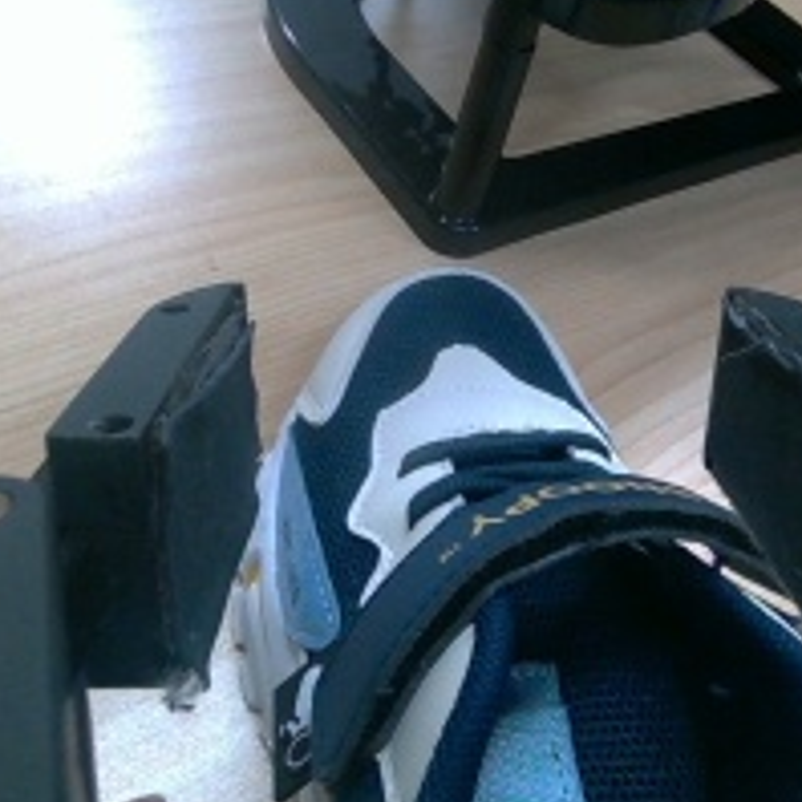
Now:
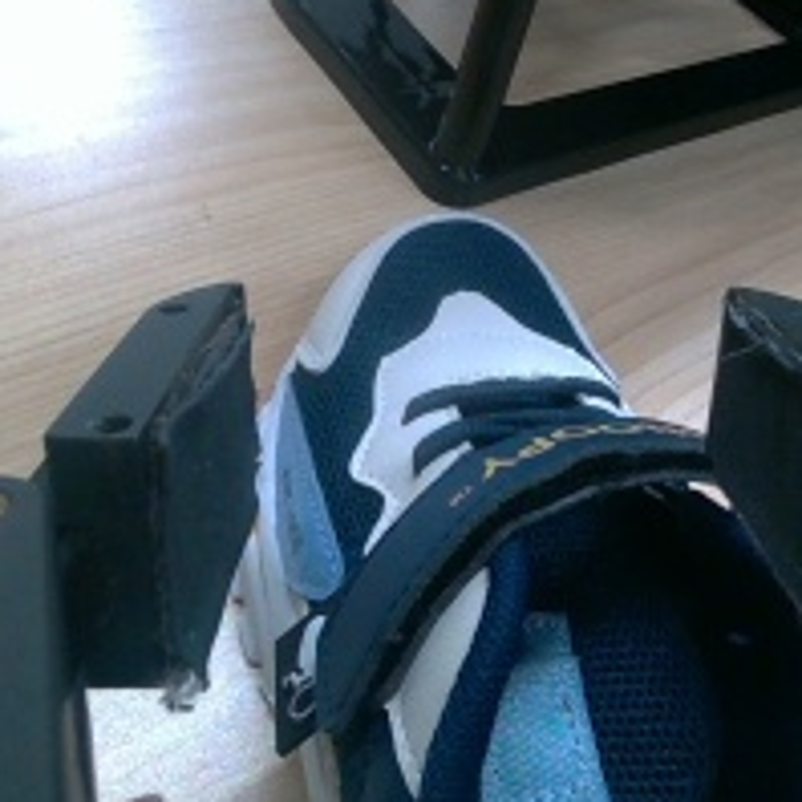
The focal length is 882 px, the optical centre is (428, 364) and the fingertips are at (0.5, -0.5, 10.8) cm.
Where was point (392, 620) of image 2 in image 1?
[384, 673]
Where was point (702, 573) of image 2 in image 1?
[686, 626]
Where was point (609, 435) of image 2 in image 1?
[593, 494]
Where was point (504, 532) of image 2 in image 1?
[491, 588]
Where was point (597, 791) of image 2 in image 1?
out of view
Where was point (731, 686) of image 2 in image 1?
[712, 737]
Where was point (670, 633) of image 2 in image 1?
[657, 683]
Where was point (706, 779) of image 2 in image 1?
out of view
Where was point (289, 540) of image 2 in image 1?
[289, 590]
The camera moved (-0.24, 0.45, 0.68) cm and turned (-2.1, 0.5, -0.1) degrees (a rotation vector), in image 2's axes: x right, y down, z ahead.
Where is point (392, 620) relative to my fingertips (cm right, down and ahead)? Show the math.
Match in image 1: (384, 673)
Lens distortion: small
With the camera's turn undone = (384, 673) rotated by (2.1, -0.5, 0.1) degrees = (376, 637)
Parallax in y = 637 − 620 = 17 px
Pixels from centre = 637 − 364 = 273 px
Depth = (focal length × move down − pixels from centre × move ahead) / parallax = (882 × 0.45 − 273 × 0.68) / 17 = (396.9 − 185.64) / 17 = 211.26 / 17 = 12.4 cm
Right of the camera = (x − centre x) × depth / focal length = (392 − 428) × 12.4 / 882 = -0.5 cm
Down from the camera = (y − centre y) × depth / focal length = (620 − 364) × 12.4 / 882 = 3.6 cm
From the fingertips = (right, down, depth) − fingertips = (-0.5, 3.6, 12.4) − (0.5, -0.5, 10.8) = (-1.0, 4.1, 1.6) cm
Is that point where the fingertips would close? no
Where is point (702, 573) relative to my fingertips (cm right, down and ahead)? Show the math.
Match in image 1: (686, 626)
Lens distortion: small
With the camera's turn undone = (686, 626) rotated by (2.1, -0.5, 0.1) degrees = (675, 591)
Parallax in x = 675 − 702 = -27 px
Pixels from centre = 675 − 428 = 247 px
Depth = (focal length × move right − pixels from centre × move ahead) / parallax = (882 × (-0.24) − 247 × 0.68) / (-27) = (-211.68 − 167.96) / (-27) = -379.64 / (-27) = 14.1 cm
Right of the camera = (x − centre x) × depth / focal length = (702 − 428) × 14.1 / 882 = 4.4 cm
Down from the camera = (y − centre y) × depth / focal length = (573 − 364) × 14.1 / 882 = 3.3 cm
From the fingertips = (right, down, depth) − fingertips = (4.4, 3.3, 14.1) − (0.5, -0.5, 10.8) = (3.9, 3.8, 3.3) cm
Is that point where the fingertips would close? no
